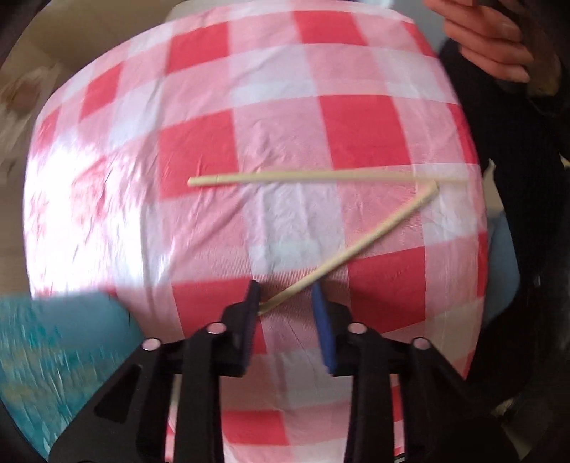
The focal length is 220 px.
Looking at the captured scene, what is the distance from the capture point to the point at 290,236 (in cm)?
13.3

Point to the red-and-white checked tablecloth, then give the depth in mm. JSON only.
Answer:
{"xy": [278, 132], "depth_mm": 132}

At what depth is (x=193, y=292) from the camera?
13.5 cm

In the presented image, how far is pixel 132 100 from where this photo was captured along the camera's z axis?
13.4cm

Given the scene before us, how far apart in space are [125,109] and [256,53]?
12.2 centimetres

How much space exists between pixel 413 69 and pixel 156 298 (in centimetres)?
27.8

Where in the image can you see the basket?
[53,356]

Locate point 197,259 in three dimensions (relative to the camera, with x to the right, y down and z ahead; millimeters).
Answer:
(-56, 18, 135)

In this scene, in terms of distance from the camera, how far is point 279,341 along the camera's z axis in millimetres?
133

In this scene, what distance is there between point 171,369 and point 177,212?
0.102m

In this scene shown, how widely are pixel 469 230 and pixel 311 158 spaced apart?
0.135 metres

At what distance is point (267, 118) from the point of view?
0.132 metres

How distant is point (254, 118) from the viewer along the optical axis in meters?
0.132

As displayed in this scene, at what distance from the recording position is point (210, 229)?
0.441ft

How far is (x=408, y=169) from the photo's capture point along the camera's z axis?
0.128 m

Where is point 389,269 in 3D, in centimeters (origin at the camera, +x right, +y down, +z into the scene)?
(6.9, 2.5, 13.0)
